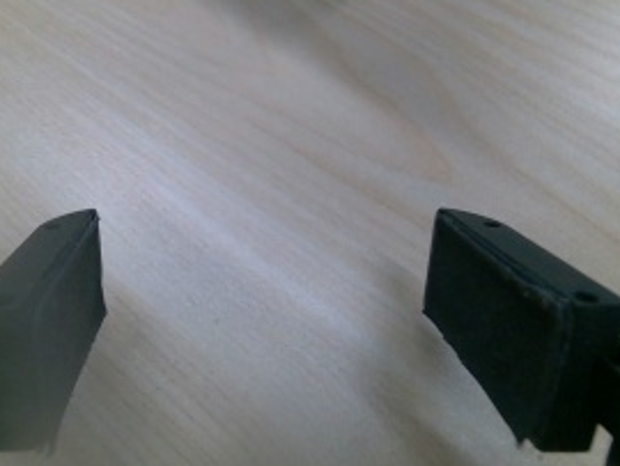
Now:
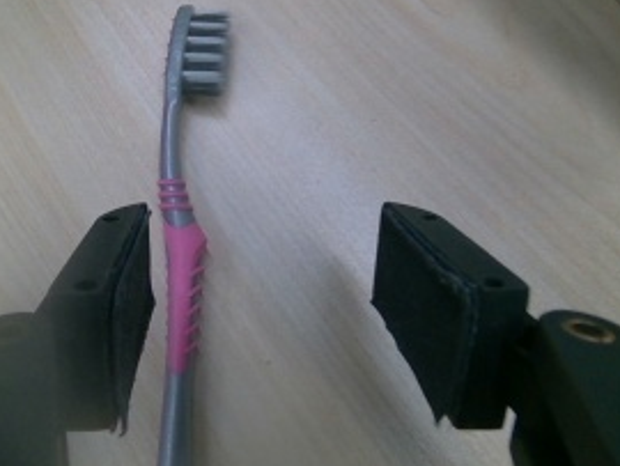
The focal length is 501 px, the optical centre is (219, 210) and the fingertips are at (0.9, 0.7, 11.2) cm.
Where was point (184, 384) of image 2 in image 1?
out of view
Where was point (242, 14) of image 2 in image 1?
out of view
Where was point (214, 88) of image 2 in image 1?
out of view
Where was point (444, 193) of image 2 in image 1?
[97, 107]
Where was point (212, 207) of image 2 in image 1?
out of view
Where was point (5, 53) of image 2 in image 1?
out of view
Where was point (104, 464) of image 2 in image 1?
out of view
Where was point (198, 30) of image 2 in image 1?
out of view
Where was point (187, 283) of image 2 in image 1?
out of view
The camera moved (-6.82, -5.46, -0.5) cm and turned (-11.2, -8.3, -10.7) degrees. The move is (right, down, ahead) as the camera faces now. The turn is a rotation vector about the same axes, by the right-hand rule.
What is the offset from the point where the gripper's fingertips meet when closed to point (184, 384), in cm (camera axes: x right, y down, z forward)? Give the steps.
Same point in image 1: out of view, so can't triangulate
Depth by eye ~ 12.5 cm
Right of the camera = (x - centre x) * depth / focal length = (184 - 219) * 12.5 / 501 = -0.9 cm
Down from the camera = (y - centre y) * depth / focal length = (384 - 210) * 12.5 / 501 = 4.3 cm
From the fingertips = (right, down, depth) - fingertips = (-0.9, 4.3, 12.5) - (0.9, 0.7, 11.2) = (-1.8, 3.6, 1.3) cm
If I closed now, would that point be between the fingertips? no
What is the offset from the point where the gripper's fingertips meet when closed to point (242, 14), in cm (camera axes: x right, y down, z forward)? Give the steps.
Same point in image 1: out of view, so can't triangulate
Depth by eye ~ 16.0 cm
Right of the camera = (x - centre x) * depth / focal length = (242 - 219) * 16.0 / 501 = 0.7 cm
Down from the camera = (y - centre y) * depth / focal length = (14 - 210) * 16.0 / 501 = -6.3 cm
From the fingertips = (right, down, depth) - fingertips = (0.7, -6.3, 16.0) - (0.9, 0.7, 11.2) = (-0.2, -7.0, 4.8) cm
If I closed now, would that point be between the fingertips? no
